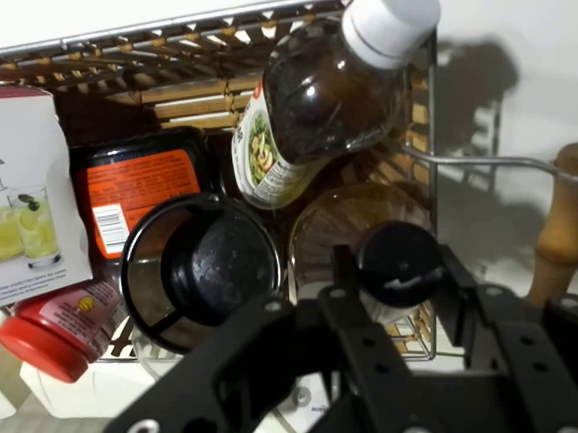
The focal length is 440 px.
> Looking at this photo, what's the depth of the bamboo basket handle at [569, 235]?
191 mm.
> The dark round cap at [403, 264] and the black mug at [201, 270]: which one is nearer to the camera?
The dark round cap.
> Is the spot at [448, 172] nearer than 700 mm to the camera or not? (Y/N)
Y.
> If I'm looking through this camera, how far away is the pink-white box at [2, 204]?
256 mm.
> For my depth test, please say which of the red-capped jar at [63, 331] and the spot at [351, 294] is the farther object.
The red-capped jar at [63, 331].
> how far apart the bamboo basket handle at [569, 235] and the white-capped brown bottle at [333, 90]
124 mm.
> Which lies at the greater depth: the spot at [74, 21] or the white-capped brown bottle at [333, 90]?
The spot at [74, 21].
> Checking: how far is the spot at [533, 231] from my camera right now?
345 mm.
